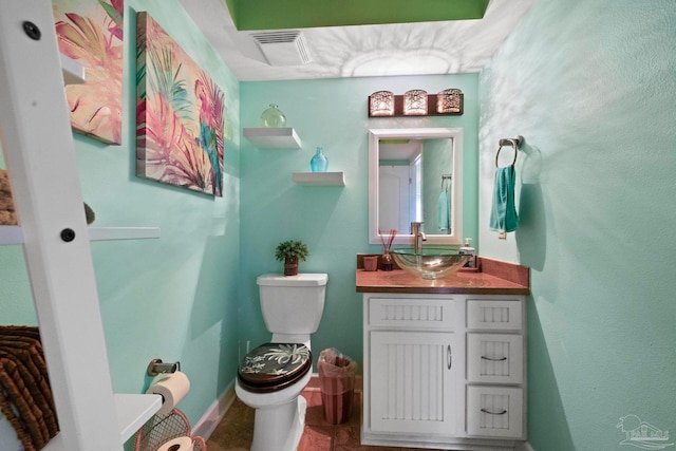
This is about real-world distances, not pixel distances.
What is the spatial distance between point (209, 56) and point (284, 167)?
0.78 meters

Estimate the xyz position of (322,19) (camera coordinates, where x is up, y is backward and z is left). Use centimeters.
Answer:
(112, -154, 8)

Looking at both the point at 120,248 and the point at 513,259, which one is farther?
the point at 513,259

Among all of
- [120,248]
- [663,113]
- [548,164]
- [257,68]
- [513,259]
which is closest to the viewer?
[663,113]

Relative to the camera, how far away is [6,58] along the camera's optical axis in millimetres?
314

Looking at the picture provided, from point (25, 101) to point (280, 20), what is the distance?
159 centimetres

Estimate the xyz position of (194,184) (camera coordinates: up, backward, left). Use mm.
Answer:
(207, -1422, 720)

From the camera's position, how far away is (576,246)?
3.56 ft

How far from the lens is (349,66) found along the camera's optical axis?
186cm

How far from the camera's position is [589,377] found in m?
1.02

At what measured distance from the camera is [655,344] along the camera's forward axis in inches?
31.8

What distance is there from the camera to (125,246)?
1.03m

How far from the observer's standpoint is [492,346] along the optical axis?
4.61 feet

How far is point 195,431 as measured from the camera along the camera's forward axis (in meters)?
1.44

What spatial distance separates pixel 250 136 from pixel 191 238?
733 mm

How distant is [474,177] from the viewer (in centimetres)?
196

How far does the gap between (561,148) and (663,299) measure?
64 centimetres

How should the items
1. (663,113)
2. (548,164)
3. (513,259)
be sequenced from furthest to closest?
(513,259) → (548,164) → (663,113)

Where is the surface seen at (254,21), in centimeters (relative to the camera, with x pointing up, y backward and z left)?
(112, -155, 46)

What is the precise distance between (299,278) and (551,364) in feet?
4.45

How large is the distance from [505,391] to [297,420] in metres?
1.09

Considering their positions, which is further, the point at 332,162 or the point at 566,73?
the point at 332,162
